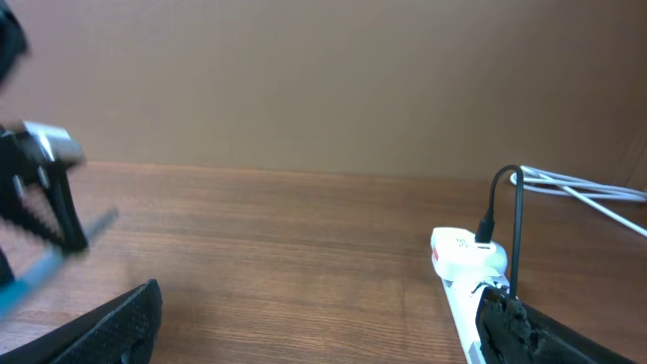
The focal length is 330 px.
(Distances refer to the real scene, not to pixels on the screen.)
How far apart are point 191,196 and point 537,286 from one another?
50.3 centimetres

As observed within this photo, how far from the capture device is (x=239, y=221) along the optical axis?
0.48 m

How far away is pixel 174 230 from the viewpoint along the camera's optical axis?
0.46 m

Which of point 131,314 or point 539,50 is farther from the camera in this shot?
point 539,50

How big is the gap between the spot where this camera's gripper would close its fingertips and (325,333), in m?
0.24

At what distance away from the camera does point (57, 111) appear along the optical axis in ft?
2.10

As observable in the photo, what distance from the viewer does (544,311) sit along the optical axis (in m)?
0.34

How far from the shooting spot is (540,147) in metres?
0.59

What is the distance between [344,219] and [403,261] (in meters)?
0.12

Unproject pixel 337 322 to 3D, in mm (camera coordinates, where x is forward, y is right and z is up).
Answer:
(320, 17, -138)

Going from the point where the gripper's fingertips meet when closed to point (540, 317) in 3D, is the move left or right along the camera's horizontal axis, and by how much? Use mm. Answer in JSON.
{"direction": "right", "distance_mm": 49}

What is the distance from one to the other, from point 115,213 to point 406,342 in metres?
0.45

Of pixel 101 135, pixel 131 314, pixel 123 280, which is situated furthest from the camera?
pixel 101 135

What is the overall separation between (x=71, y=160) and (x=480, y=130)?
0.60 meters

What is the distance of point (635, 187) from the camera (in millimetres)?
612

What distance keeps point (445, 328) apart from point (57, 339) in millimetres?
328

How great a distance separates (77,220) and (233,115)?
39.5 centimetres

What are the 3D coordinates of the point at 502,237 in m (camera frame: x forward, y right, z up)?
(0.460, 0.258, -0.079)

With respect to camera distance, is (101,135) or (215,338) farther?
(101,135)

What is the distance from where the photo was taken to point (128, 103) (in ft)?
2.04

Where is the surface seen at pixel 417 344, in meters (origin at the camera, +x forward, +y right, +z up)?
(0.300, 0.089, -0.150)

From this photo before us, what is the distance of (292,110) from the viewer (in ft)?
1.97

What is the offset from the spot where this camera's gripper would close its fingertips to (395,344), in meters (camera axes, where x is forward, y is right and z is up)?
(0.205, 0.070, -0.115)

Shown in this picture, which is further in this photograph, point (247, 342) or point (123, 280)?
point (123, 280)

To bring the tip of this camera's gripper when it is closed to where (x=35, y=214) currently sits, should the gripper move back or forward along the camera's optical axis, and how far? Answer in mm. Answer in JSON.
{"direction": "forward", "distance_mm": 126}

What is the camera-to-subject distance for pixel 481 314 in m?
0.09

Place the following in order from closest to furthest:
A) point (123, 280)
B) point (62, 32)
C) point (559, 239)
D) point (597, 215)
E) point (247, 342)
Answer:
point (247, 342)
point (123, 280)
point (559, 239)
point (597, 215)
point (62, 32)
